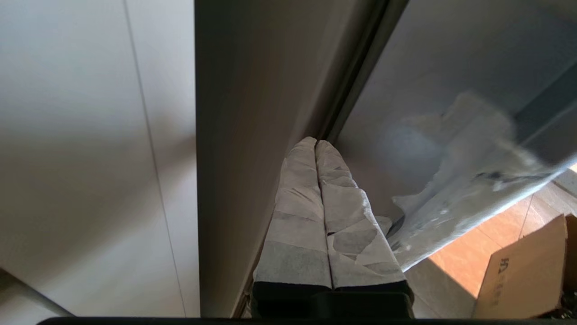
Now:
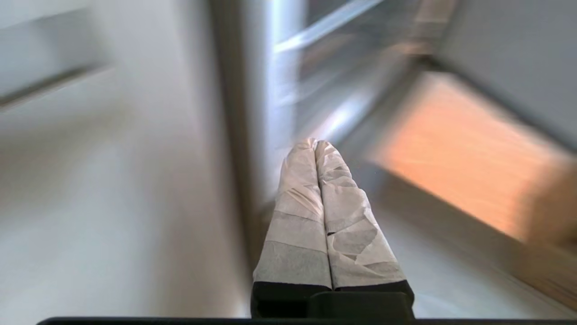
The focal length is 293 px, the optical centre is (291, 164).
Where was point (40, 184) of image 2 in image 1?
out of view
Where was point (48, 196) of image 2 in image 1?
out of view
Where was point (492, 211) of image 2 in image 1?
[464, 258]
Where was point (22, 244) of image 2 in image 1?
out of view
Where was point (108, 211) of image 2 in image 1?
out of view
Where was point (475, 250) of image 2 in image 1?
[444, 298]
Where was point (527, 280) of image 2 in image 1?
out of view
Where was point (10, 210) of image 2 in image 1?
out of view
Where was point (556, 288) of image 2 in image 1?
out of view
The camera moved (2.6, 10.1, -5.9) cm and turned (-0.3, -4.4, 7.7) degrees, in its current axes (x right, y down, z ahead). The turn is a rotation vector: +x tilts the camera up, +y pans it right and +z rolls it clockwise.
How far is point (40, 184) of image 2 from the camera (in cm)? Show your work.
Same point in image 1: out of view, so can't triangulate
Depth ≈ 19.8 cm
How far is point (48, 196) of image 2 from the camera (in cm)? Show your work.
Same point in image 1: out of view, so can't triangulate
Depth ≈ 20.8 cm
